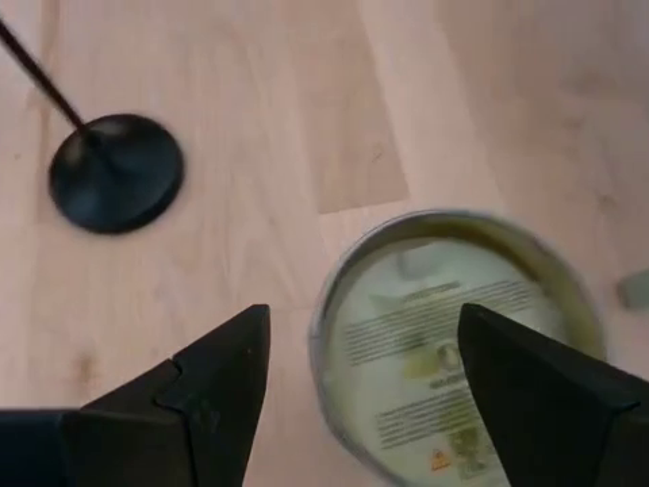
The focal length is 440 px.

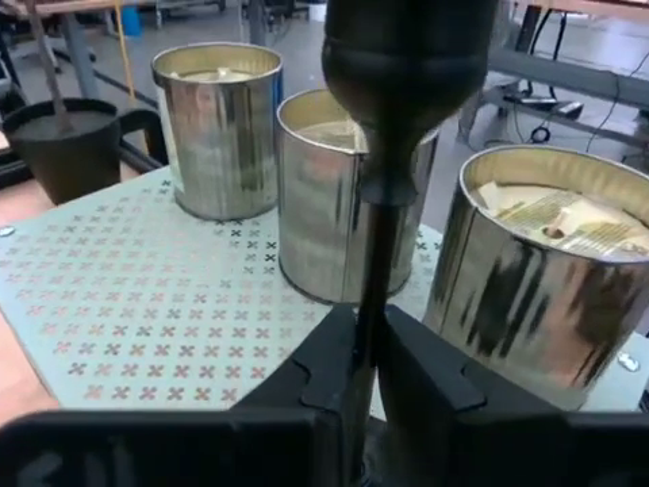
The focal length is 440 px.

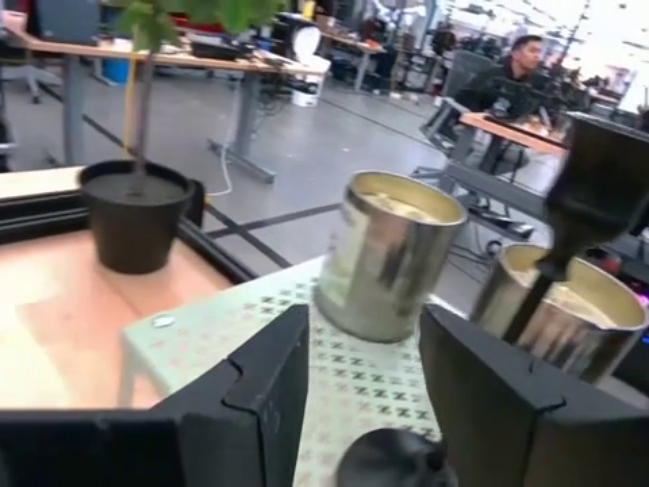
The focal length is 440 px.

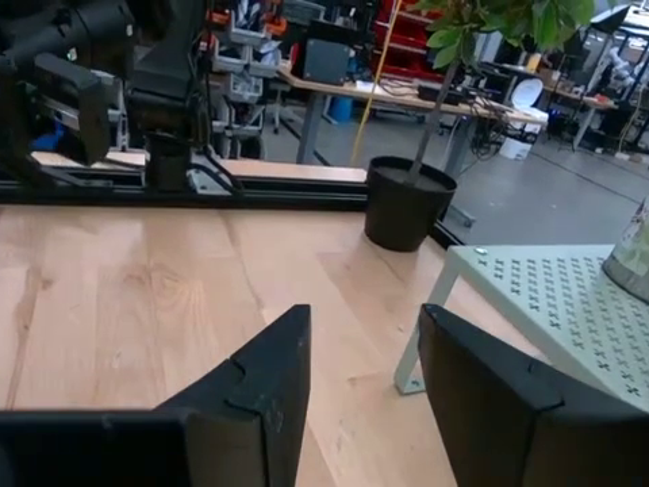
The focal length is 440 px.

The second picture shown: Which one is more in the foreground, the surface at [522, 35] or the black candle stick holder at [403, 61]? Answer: the black candle stick holder at [403, 61]
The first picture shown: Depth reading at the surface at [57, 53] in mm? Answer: 272 mm
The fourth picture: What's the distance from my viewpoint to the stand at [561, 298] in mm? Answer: 272 mm
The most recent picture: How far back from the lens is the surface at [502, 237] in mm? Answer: 2814 mm
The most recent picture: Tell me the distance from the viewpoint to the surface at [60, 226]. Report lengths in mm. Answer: 455 mm
